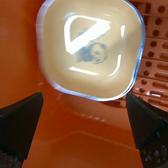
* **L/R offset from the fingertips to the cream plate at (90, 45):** Right by 0.6 cm
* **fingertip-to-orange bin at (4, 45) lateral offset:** Left by 10.1 cm
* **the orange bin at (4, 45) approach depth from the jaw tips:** 6.6 cm
